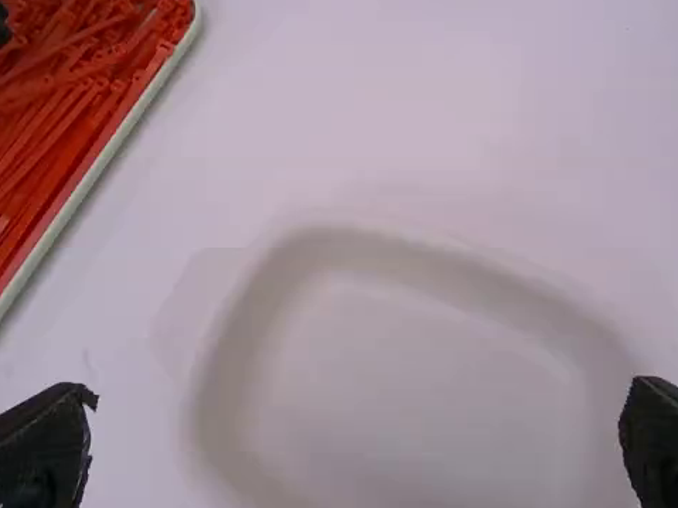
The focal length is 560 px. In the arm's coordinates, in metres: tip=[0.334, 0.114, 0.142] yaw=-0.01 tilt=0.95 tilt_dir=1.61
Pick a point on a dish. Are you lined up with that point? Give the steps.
Dish: pixel (411, 387)
Spot straight below the gripper: (389, 471)
Error right in the picture ≈ 0.013 m
Error up in the picture ≈ 0.037 m
Picture right, in the arm's axes = (cos(yaw), sin(yaw)) = (cos(-0.01), sin(-0.01)) = (1.000, -0.010)
Picture up, in the arm's axes = (-sin(yaw), cos(yaw)) = (0.010, 1.000)
Move = error right × picture right + error up × picture up = 0.013 × (1.000, -0.010) + 0.037 × (0.010, 1.000) = (0.013, 0.037) m
Goal = tip + move = (0.334, 0.114) + (0.013, 0.037) = (0.347, 0.151) m
Distance to move = √(0.013² + 0.037²) = 0.039 m
Lined up (within 0.02 m)? 0.039 ≥ 0.02, so no
